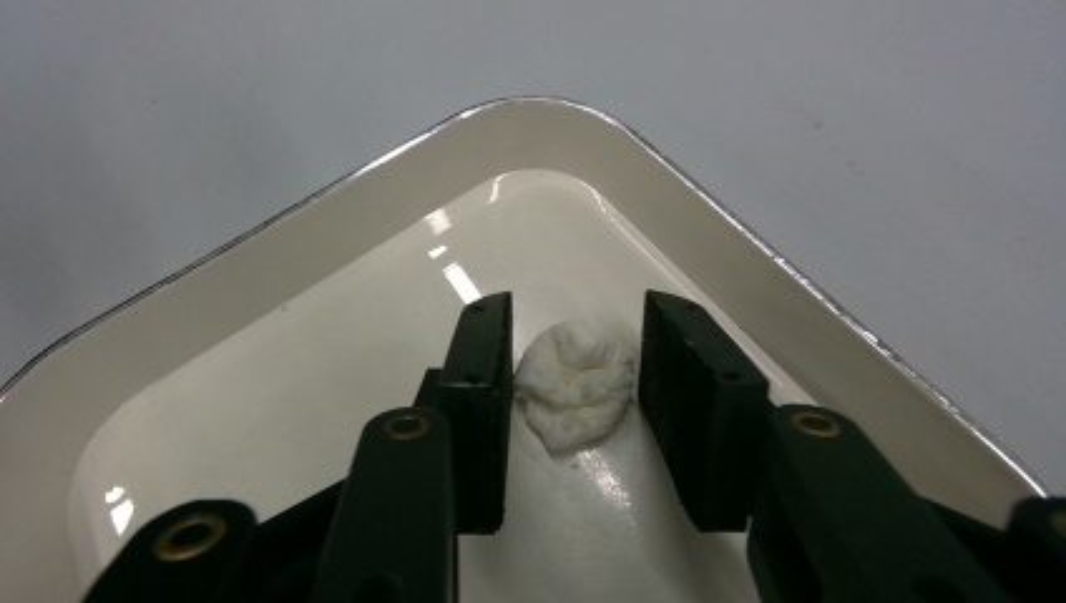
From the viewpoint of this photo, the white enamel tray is 0.121 metres away.
